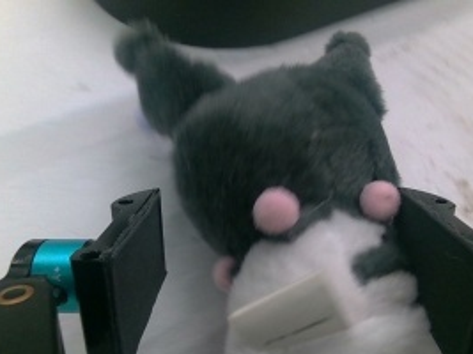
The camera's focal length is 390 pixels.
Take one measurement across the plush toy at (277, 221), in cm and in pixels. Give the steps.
True span ≈ 4.7 cm
Endpoints: (207, 241), (395, 190)
Apparent span = √((395 - 207)² + (241 - 190)²) = 195 px
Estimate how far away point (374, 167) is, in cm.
9.3
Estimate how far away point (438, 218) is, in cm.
8.1
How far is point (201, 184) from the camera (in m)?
0.090
